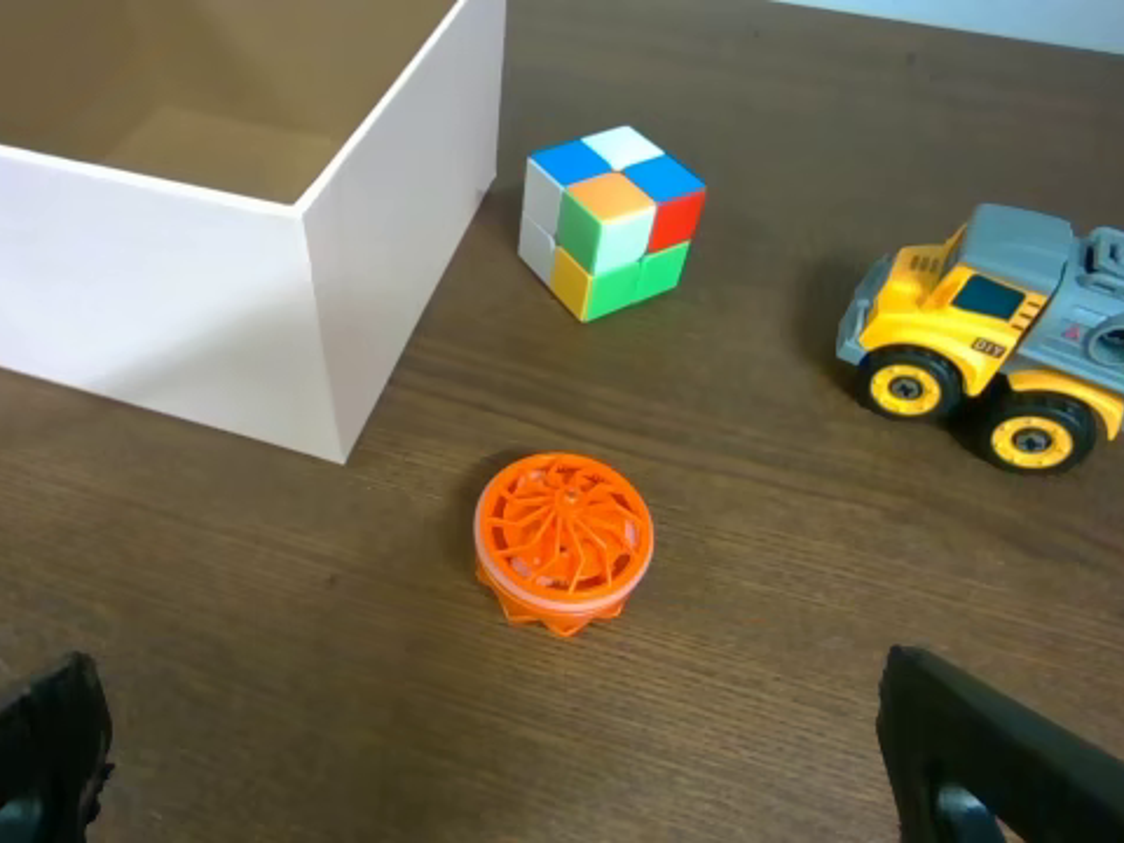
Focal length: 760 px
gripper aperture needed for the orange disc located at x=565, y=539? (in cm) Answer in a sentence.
From the image, the width of the orange disc located at x=565, y=539 is estimated at 5.1 cm.
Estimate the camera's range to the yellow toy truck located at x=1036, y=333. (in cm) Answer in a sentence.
The yellow toy truck located at x=1036, y=333 is at a depth of 24.0 cm.
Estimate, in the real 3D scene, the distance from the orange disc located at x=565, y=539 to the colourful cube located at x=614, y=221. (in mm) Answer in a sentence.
The Euclidean distance from the orange disc located at x=565, y=539 to the colourful cube located at x=614, y=221 measures 121 mm.
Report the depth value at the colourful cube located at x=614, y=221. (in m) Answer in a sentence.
The z-distance from the camera to the colourful cube located at x=614, y=221 is 0.272 m.
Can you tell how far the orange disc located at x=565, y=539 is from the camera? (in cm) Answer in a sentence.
In camera coordinates, the orange disc located at x=565, y=539 has a depth of 21.8 cm.
